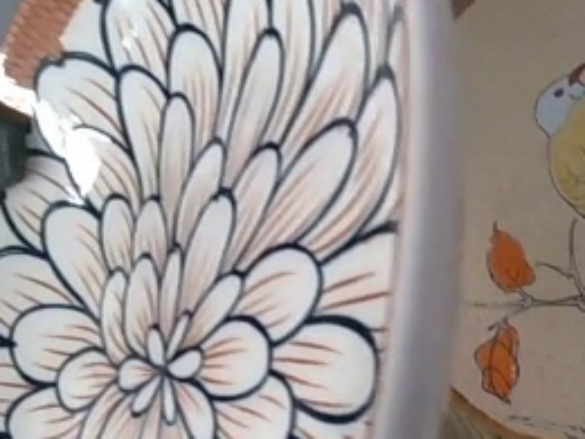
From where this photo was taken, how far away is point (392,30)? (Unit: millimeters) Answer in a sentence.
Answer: In camera coordinates, point (392,30) has a depth of 124 millimeters.
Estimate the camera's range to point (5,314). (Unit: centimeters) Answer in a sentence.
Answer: The depth of point (5,314) is 23.0 centimeters.
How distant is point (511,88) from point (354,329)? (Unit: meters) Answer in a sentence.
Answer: Between point (354,329) and point (511,88), the distance is 0.232 meters.
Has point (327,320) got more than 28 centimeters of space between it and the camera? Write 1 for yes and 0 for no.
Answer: 0
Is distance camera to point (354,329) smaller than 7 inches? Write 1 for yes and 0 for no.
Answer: 1
